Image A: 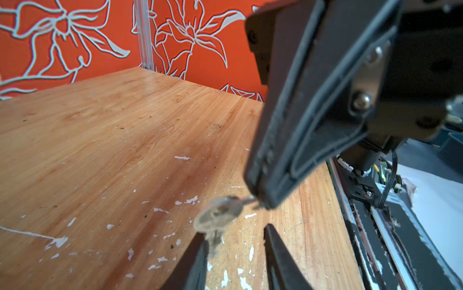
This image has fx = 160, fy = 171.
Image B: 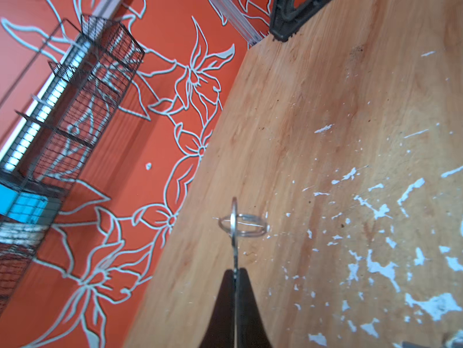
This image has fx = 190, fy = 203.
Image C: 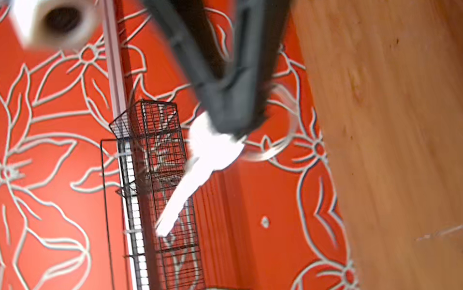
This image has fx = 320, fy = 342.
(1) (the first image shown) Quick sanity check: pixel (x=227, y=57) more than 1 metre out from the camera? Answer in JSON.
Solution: {"value": false}
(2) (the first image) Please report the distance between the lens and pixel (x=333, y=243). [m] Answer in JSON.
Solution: {"value_m": 0.229}
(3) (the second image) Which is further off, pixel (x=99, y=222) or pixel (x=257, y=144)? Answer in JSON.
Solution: {"value": "pixel (x=99, y=222)"}
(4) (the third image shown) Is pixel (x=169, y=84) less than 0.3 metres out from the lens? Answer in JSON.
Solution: {"value": false}
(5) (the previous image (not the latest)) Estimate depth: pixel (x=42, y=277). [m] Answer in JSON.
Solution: {"value_m": 0.480}
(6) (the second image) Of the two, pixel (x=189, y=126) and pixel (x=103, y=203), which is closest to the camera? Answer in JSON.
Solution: {"value": "pixel (x=103, y=203)"}
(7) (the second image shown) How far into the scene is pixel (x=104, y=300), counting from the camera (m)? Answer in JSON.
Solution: {"value_m": 0.549}
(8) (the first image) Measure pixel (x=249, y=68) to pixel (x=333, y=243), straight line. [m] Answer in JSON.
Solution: {"value_m": 0.581}
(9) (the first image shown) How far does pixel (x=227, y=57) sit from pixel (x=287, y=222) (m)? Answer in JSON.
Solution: {"value_m": 0.589}
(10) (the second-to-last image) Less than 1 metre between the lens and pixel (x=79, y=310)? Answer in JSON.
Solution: {"value": true}
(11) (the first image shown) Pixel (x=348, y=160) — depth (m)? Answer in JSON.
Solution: {"value_m": 0.346}
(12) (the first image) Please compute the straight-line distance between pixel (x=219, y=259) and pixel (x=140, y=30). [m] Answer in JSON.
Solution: {"value_m": 0.800}
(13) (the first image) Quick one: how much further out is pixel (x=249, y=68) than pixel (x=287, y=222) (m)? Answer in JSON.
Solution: {"value_m": 0.400}
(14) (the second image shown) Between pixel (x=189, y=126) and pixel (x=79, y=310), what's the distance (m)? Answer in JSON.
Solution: {"value_m": 0.554}
